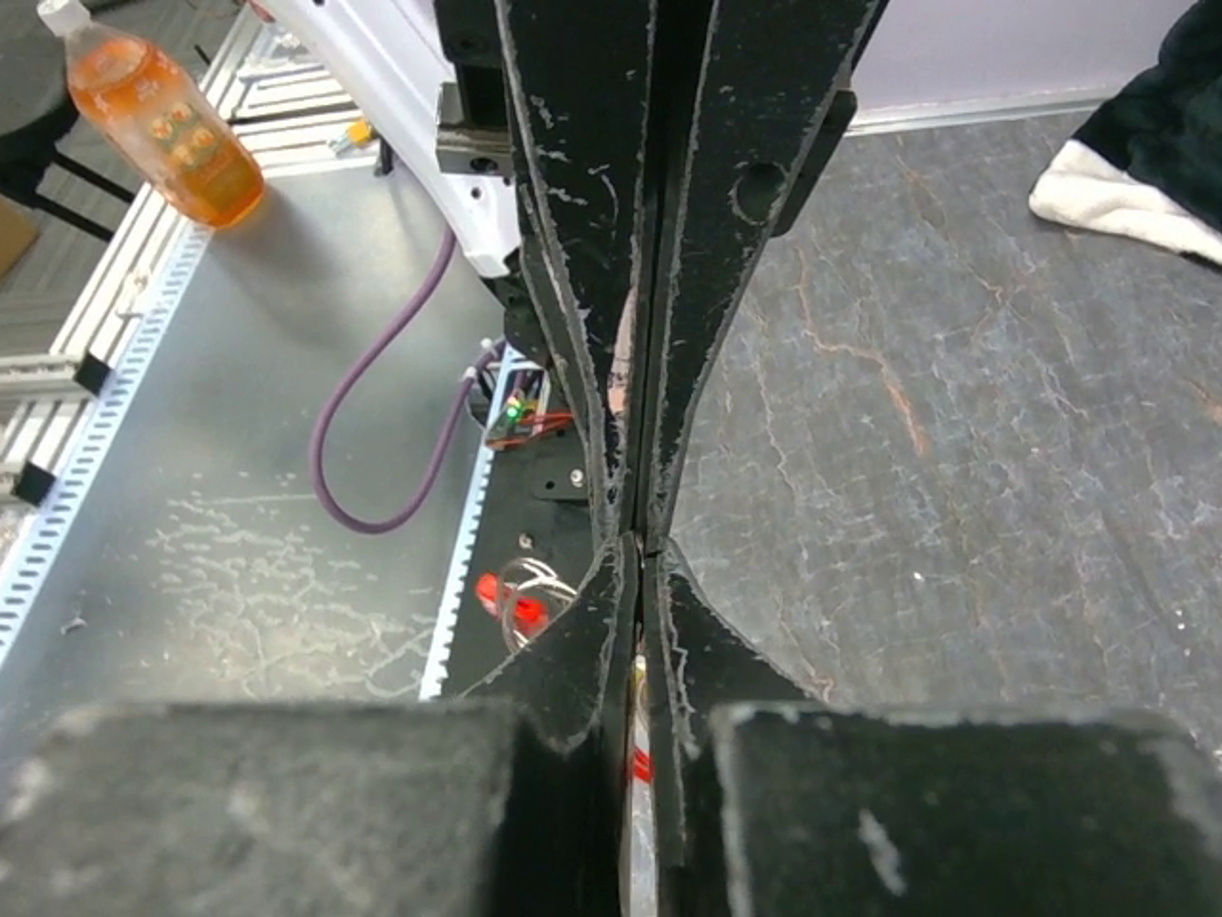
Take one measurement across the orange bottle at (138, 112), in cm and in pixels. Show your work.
True span ≈ 8.4 cm
Edge pixels: (111, 140), (182, 69)
Span in pixels = √((182 - 111)² + (140 - 69)²) = 100 px
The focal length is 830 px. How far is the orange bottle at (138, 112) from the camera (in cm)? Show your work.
Depth = focal length · true span / span in pixels = 830 · 8.4 / 100 = 69.7 cm
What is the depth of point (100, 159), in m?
2.137
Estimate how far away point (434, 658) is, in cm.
50.9
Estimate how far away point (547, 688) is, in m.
0.081
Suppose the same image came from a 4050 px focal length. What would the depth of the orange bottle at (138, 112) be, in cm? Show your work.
Depth = focal length · true span / span in pixels = 4050 · 8.4 / 100 = 340.2 cm
